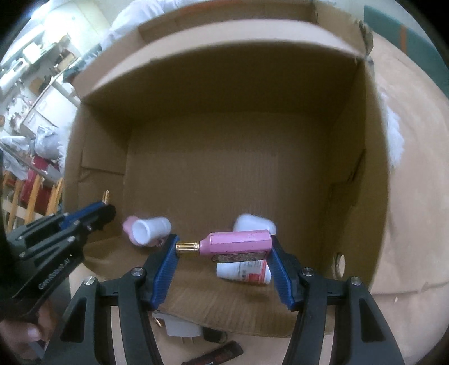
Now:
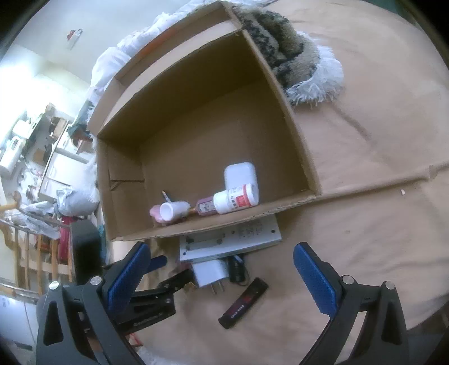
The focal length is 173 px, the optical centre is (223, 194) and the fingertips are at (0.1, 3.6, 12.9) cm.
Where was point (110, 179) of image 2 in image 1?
[81, 165]
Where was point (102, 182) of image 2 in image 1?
[69, 168]
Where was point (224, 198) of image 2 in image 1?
[233, 268]
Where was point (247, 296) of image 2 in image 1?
[219, 356]
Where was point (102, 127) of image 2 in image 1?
[93, 88]
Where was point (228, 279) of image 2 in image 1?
[201, 337]
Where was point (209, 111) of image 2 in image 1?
[243, 124]
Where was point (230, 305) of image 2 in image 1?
[198, 356]
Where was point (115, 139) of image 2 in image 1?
[105, 109]
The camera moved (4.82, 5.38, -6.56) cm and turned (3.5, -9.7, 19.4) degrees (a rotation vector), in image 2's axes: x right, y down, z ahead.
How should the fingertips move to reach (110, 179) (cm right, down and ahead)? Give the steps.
In image 1: (81, 165)
Lens distortion: too large to triangulate
Depth by eye ≈ 24.4 cm
Right of the camera ≈ -18.9 cm
Down from the camera ≈ -2.5 cm
From the fingertips = (right, down, depth) - fingertips = (-18.9, -2.5, 24.4) - (0.1, 3.6, 12.9) = (-19.0, -6.1, 11.5) cm
Between the fingers? no
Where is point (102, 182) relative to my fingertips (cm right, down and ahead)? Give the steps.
In image 1: (69, 168)
Lens distortion: too large to triangulate
Depth by eye ≈ 22.9 cm
Right of the camera ≈ -19.6 cm
Down from the camera ≈ -2.0 cm
From the fingertips = (right, down, depth) - fingertips = (-19.6, -2.0, 22.9) - (0.1, 3.6, 12.9) = (-19.7, -5.6, 10.0) cm
Between the fingers? no
